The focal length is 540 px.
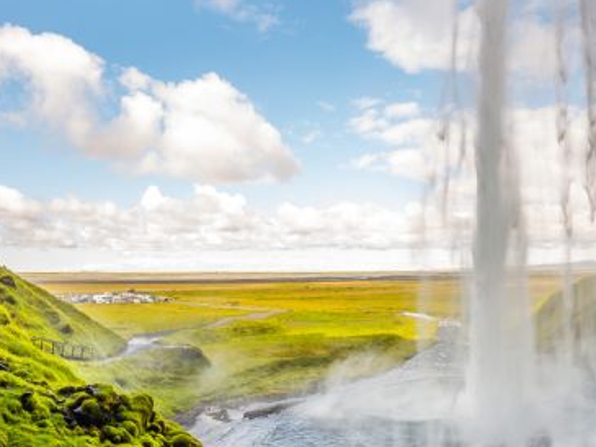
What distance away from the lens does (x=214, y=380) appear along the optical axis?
2211 inches

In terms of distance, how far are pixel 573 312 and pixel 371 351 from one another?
2790 centimetres

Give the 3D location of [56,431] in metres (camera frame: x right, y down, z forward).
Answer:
(-10.25, 9.15, 25.93)

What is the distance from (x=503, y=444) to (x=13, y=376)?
2671 centimetres

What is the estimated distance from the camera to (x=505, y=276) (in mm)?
34274

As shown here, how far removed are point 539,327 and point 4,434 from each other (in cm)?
6748

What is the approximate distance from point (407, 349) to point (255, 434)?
130ft

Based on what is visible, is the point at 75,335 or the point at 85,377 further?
the point at 75,335

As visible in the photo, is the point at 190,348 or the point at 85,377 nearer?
the point at 85,377

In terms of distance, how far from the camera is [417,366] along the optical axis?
6308cm

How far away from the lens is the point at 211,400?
164 ft

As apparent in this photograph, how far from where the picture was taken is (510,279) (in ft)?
112

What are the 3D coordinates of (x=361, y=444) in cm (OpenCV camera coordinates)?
(414, 1350, 3287)

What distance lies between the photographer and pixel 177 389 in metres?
52.3

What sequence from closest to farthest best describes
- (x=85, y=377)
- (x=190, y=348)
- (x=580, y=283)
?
(x=85, y=377), (x=190, y=348), (x=580, y=283)

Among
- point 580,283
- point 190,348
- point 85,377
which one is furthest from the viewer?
point 580,283

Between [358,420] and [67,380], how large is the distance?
19.2m

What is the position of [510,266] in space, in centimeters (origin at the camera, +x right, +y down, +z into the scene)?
(1446, 295, 3457)

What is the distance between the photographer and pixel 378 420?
38492mm

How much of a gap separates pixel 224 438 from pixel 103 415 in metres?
12.1

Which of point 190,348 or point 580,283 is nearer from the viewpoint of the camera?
point 190,348

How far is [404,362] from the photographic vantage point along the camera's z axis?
218 ft

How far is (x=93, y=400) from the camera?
29092 mm
